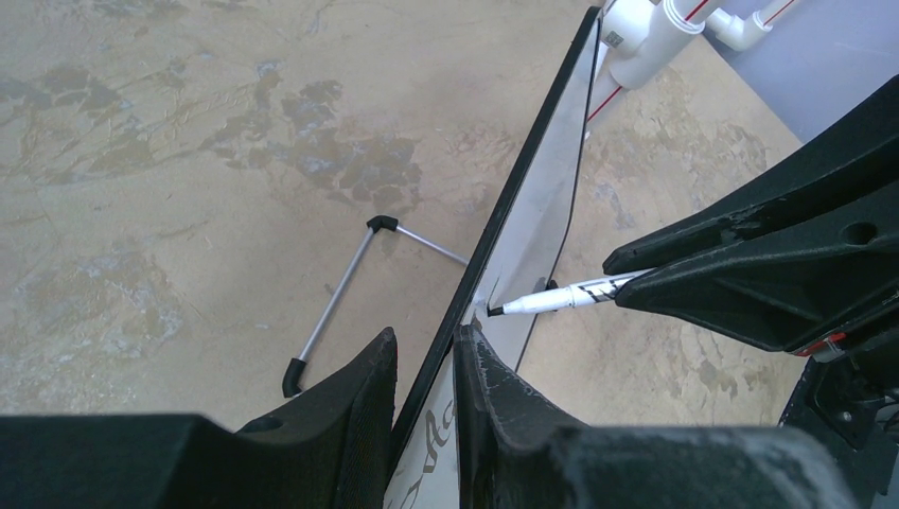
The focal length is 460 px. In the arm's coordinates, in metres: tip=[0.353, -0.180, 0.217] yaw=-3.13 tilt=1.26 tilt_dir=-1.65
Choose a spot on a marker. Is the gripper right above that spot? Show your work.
Marker: at (597, 291)
Where the gripper would land: (432, 333)
Offset right in the picture ~ 0.072 m
Offset up in the picture ~ 0.025 m
Picture right, in the arm's axes = (cos(yaw), sin(yaw)) = (cos(-3.13), sin(-3.13)) = (-1.000, -0.012)
Picture up, in the arm's axes = (-sin(yaw), cos(yaw)) = (0.012, -1.000)
Move = offset right * picture right + offset up * picture up = 0.072 * (-1.000, -0.012) + 0.025 * (0.012, -1.000) = (-0.072, -0.026) m
Target = tip + move = (0.353, -0.180) + (-0.072, -0.026) = (0.281, -0.206) m
Length of the move = sqrt((-0.072)**2 + (-0.026)**2) = 0.077 m
Lined up (within 0.02 m)? 0.077 >= 0.02, so no
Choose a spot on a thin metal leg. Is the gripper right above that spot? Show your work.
Thin metal leg: at (438, 248)
Where the gripper would land: (432, 333)
Offset right in the picture ~ 0.054 m
Offset up in the picture ~ 0.123 m
Picture right, in the arm's axes = (cos(yaw), sin(yaw)) = (cos(-3.13), sin(-3.13)) = (-1.000, -0.012)
Picture up, in the arm's axes = (-sin(yaw), cos(yaw)) = (0.012, -1.000)
Move = offset right * picture right + offset up * picture up = 0.054 * (-1.000, -0.012) + 0.123 * (0.012, -1.000) = (-0.053, -0.124) m
Target = tip + move = (0.353, -0.180) + (-0.053, -0.124) = (0.300, -0.304) m
Length of the move = sqrt((-0.053)**2 + (-0.124)**2) = 0.135 m
Lined up (within 0.02 m)? 0.135 >= 0.02, so no
